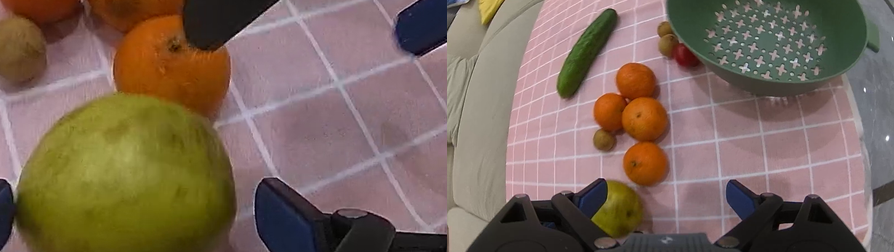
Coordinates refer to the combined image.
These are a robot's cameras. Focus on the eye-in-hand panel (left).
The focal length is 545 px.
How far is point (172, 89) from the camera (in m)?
0.196
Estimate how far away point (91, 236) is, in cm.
14.1
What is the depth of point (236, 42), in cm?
24.5
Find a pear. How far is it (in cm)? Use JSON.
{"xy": [127, 192], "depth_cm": 14.1}
